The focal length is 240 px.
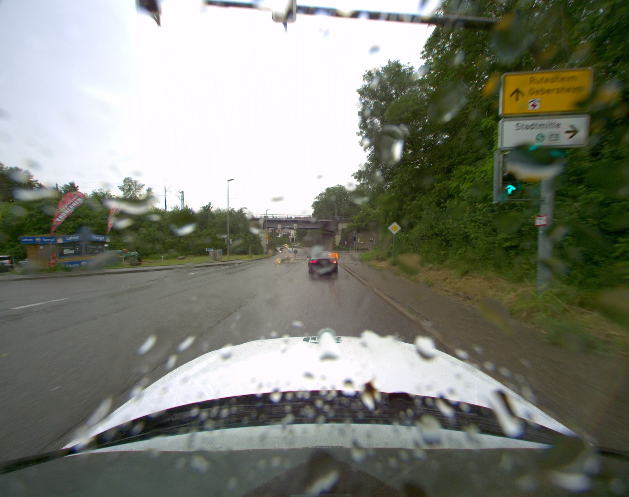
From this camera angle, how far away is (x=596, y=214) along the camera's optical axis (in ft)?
16.1

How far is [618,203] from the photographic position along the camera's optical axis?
4519 millimetres

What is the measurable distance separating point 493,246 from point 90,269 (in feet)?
77.7

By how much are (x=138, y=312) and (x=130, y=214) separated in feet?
173

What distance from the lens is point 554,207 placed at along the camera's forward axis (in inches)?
222

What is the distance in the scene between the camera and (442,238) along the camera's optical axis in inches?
396

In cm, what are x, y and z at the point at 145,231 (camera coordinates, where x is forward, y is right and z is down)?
(4100, -3025, -265)

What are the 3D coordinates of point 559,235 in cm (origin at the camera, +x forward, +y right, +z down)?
(529, 540, -26)

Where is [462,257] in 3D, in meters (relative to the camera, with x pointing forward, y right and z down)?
(8.69, 5.31, 0.38)

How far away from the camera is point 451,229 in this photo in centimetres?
978

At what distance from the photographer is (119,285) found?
11021 millimetres

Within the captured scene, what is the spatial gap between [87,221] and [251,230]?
26.3 metres

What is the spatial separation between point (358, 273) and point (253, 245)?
38.7 meters

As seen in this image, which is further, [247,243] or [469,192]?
[247,243]

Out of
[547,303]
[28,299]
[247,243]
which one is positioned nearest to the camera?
[547,303]

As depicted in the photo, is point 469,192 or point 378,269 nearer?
point 469,192

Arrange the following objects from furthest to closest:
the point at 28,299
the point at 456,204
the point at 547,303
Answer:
the point at 456,204
the point at 28,299
the point at 547,303

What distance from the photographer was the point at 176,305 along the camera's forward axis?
650 centimetres

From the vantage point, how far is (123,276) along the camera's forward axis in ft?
46.8

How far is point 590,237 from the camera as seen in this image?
5628 millimetres

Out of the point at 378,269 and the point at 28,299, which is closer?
the point at 28,299

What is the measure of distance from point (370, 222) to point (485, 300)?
55.1m

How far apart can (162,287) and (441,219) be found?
41.6 ft
